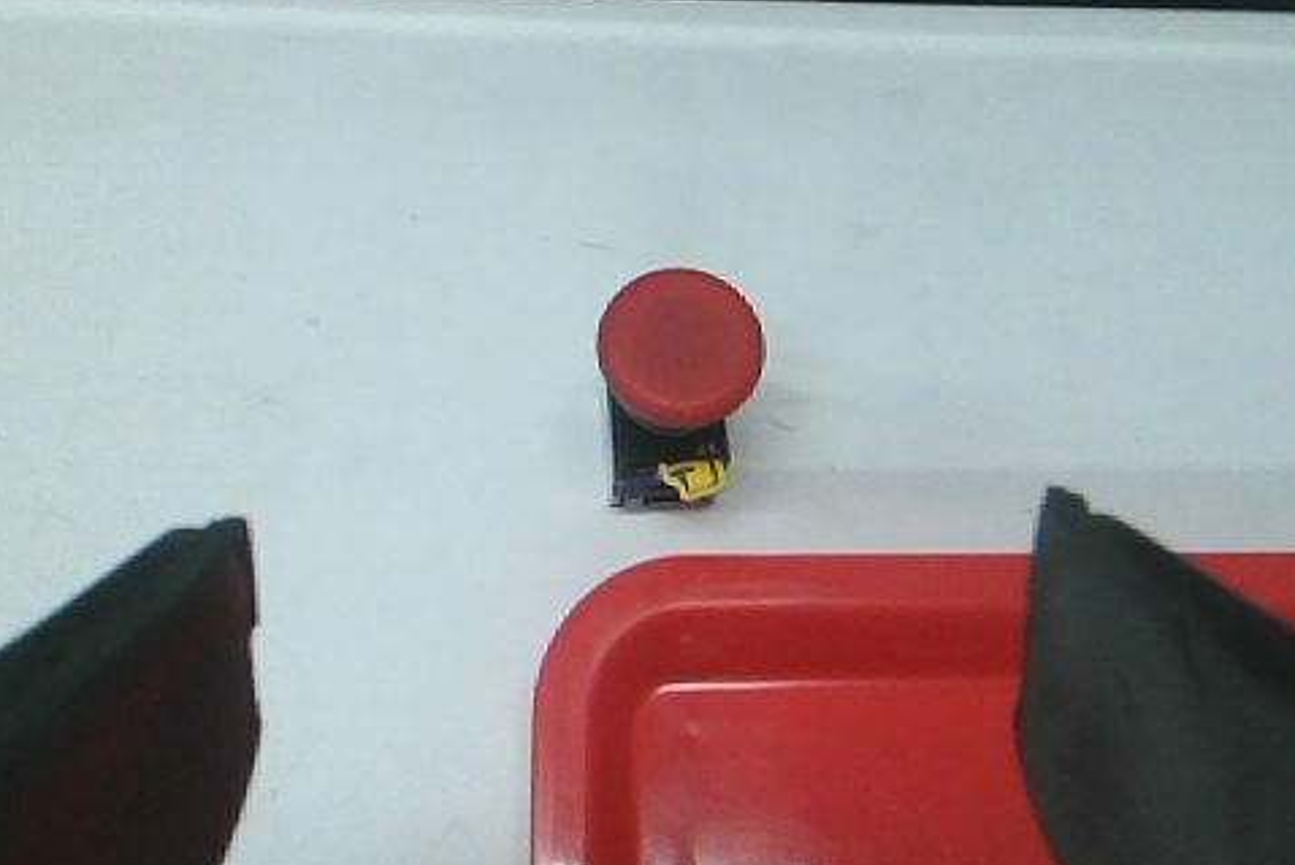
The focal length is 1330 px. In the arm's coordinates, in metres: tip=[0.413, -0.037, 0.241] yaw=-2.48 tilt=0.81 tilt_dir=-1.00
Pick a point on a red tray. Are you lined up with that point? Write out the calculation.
Red tray: at (784, 820)
Going straight down, the gripper lands at: (506, 853)
Gap right in the picture ≈ 0.065 m
Gap up in the picture ≈ 0.009 m
Picture right, in the arm's axes = (cos(yaw), sin(yaw)) = (cos(-2.48), sin(-2.48)) = (-0.789, -0.614)
Picture up, in the arm's axes = (-sin(yaw), cos(yaw)) = (0.614, -0.789)
Move = gap right × picture right + gap up × picture up = 0.065 × (-0.789, -0.614) + 0.009 × (0.614, -0.789) = (-0.046, -0.047) m
Goal = tip + move = (0.413, -0.037) + (-0.046, -0.047) = (0.367, -0.084) m
Length of the move = √((-0.046)² + (-0.047)²) = 0.066 m
Lined up (within 0.02 m)? 0.066 ≥ 0.02, so no
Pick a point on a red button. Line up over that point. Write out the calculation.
Red button: at (681, 337)
Going straight down, the gripper lands at: (506, 853)
Gap right in the picture ≈ 0.028 m
Gap up in the picture ≈ 0.103 m
Picture right, in the arm's axes = (cos(yaw), sin(yaw)) = (cos(-2.48), sin(-2.48)) = (-0.789, -0.614)
Picture up, in the arm's axes = (-sin(yaw), cos(yaw)) = (0.614, -0.789)
Move = gap right × picture right + gap up × picture up = 0.028 × (-0.789, -0.614) + 0.103 × (0.614, -0.789) = (0.041, -0.098) m
Goal = tip + move = (0.413, -0.037) + (0.041, -0.098) = (0.454, -0.135) m
Length of the move = √(0.041² + (-0.098)²) = 0.106 m
Lined up to begin with (within 0.02 m)? 0.106 ≥ 0.02, so no
